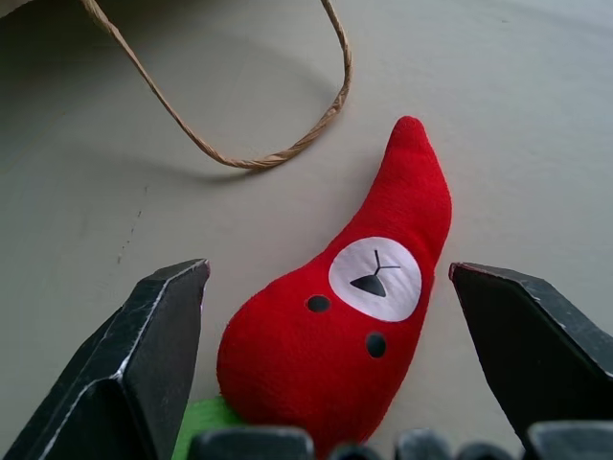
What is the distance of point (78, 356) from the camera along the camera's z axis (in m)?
0.062

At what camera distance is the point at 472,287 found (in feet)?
0.302

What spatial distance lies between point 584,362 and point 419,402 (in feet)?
0.213

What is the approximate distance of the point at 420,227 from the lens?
0.121m

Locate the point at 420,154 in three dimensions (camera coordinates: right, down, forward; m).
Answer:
(0.043, -0.027, 0.137)

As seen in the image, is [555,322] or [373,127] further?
[373,127]

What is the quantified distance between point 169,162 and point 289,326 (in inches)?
3.83

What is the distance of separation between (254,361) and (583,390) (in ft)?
0.219

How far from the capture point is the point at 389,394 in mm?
103

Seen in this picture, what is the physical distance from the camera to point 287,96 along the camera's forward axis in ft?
0.572

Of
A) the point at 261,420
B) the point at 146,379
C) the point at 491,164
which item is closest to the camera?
the point at 146,379

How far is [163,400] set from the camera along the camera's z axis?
2.68 inches

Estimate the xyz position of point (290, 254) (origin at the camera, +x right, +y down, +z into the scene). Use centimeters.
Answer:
(-0.4, 0.9, 14.1)

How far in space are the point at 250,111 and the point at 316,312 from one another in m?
0.107

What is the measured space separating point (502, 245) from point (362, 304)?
6.7 centimetres

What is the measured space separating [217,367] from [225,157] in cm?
9.1

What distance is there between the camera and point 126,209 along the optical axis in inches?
6.02

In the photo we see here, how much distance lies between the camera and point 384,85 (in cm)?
17.3

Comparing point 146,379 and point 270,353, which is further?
point 270,353

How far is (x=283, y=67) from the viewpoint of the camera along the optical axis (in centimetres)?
18.2

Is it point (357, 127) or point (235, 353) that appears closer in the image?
point (235, 353)

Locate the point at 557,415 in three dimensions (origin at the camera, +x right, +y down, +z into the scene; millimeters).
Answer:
(44, 32, 65)

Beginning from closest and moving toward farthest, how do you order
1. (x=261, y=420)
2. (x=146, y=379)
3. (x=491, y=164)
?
(x=146, y=379) < (x=261, y=420) < (x=491, y=164)
